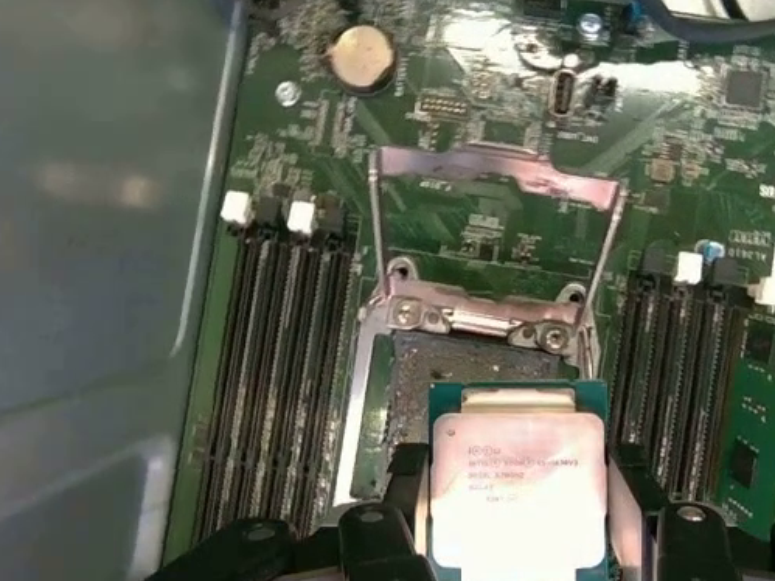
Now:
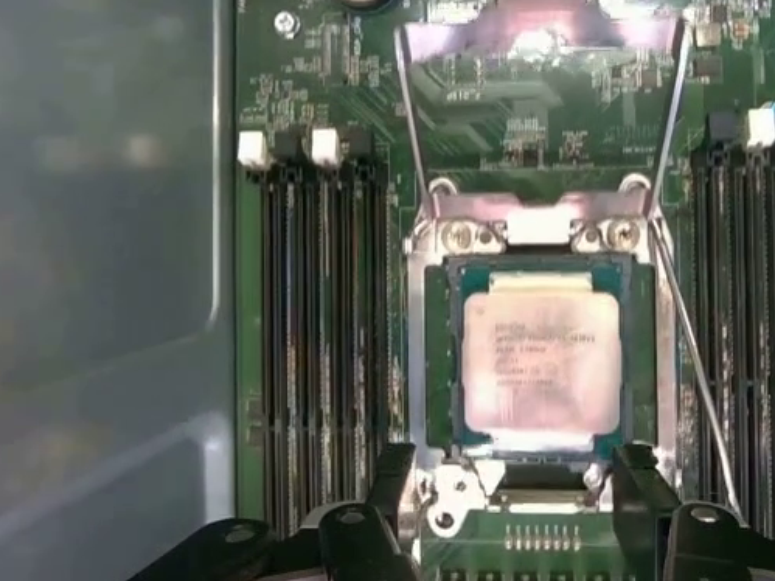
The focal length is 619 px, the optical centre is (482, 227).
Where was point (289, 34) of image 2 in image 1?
[288, 102]
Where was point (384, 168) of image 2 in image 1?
[353, 239]
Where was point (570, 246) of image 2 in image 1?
[507, 339]
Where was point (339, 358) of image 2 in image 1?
[284, 402]
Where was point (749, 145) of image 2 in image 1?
[676, 280]
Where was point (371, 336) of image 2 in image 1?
[317, 387]
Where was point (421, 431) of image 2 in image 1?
[348, 480]
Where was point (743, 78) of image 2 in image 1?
[686, 213]
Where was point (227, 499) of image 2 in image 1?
[160, 517]
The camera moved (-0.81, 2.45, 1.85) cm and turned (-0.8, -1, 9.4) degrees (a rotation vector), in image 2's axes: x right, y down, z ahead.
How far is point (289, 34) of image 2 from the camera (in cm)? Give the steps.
Same point in image 1: (288, 102)
Lens distortion: small
Corrected for the turn = (288, 102) rotated by (0.8, 1, -9.4) degrees = (281, 126)
Shift in y = 126 - 34 = 92 px
Pixels from centre = 126 - 227 = -101 px
Depth = (focal length * move down - pixels from centre * move ahead) / shift = (619 * 2.45 - (-101) * 1.85) / 92 = (1516.55 - (-186.85)) / 92 = 1703.4 / 92 = 18.5 cm
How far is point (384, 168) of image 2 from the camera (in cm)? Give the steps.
Same point in image 1: (353, 239)
Lens distortion: small
Corrected for the turn = (353, 239) rotated by (0.8, 1, -9.4) degrees = (367, 250)
Shift in y = 250 - 168 = 82 px
Pixels from centre = 250 - 227 = 23 px
Depth = (focal length * move down - pixels from centre * move ahead) / shift = (619 * 2.45 - 23 * 1.85) / 82 = (1516.55 - 42.55) / 82 = 1474 / 82 = 18.0 cm
